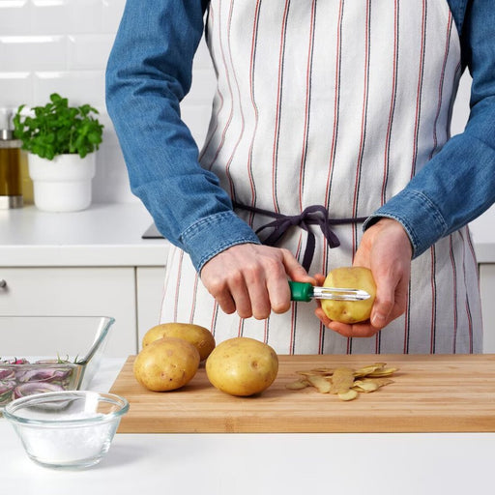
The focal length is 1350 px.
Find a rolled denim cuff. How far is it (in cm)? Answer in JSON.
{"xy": [414, 218], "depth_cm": 166.1}
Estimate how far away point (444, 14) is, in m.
1.785
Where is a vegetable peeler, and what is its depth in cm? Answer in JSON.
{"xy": [324, 293], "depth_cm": 157.9}
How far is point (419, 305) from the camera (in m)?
1.826
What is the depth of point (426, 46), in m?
1.790
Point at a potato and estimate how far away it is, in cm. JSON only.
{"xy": [242, 366], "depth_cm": 148.2}
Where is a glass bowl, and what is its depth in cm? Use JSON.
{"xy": [67, 426], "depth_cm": 129.9}
